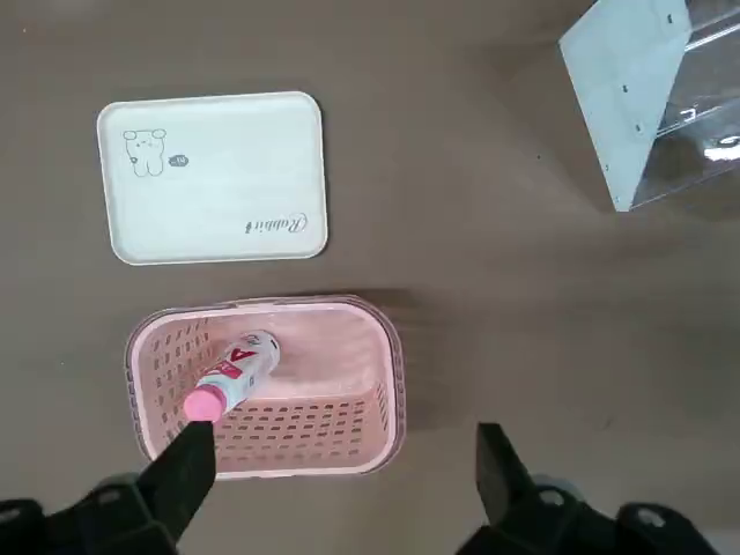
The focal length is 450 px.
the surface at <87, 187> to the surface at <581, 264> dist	0.697 m
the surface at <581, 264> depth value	0.615 m
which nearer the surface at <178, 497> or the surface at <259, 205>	the surface at <178, 497>
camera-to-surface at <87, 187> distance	0.627 m
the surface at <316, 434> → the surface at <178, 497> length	0.471 m
